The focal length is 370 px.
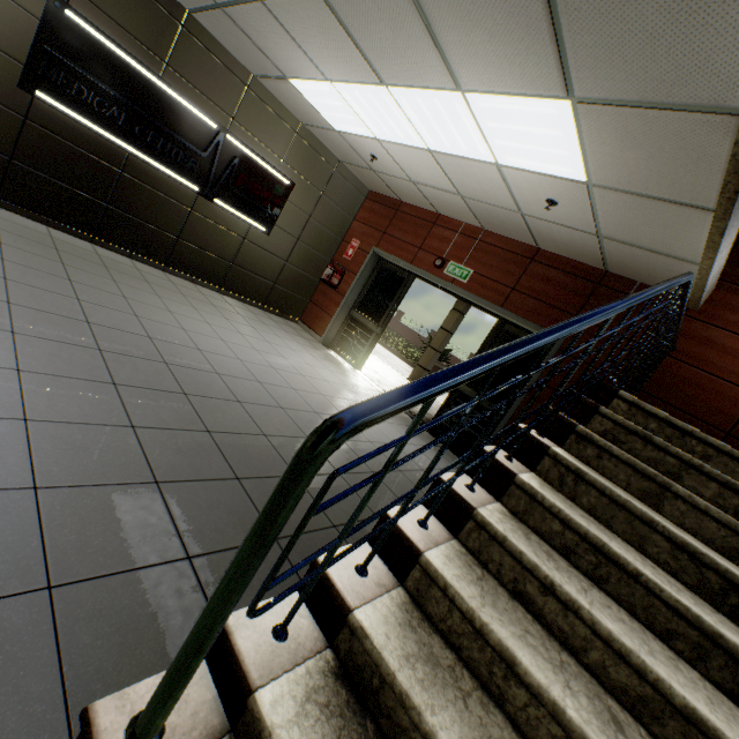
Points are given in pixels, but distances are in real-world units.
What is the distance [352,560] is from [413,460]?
10.3 ft

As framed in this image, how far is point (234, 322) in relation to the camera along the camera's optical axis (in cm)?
567

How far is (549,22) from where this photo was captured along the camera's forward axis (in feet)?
7.06

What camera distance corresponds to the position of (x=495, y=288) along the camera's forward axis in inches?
229

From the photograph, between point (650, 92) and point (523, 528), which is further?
point (650, 92)

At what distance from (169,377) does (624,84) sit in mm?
3769

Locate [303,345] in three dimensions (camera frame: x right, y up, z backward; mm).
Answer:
(-1217, 434, -6773)

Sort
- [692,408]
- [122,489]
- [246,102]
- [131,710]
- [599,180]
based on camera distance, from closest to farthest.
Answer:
[131,710] < [122,489] < [599,180] < [692,408] < [246,102]

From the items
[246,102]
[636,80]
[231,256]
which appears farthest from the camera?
[231,256]

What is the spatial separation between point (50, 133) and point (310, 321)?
4871 mm

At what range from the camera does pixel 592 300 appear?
498cm

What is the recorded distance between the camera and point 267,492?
240 cm

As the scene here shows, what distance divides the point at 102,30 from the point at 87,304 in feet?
11.7

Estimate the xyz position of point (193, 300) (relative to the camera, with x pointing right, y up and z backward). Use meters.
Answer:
(-2.63, 1.02, -5.51)

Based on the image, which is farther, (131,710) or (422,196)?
(422,196)

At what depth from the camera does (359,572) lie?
1.37m

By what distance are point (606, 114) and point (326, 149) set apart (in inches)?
215

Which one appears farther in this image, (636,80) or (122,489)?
(636,80)

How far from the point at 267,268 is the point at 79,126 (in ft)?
10.8

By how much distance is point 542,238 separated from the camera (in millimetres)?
5125

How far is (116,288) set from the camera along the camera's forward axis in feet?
13.9

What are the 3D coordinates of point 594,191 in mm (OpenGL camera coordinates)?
(2086, 1657, -3432)

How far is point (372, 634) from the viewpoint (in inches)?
45.8
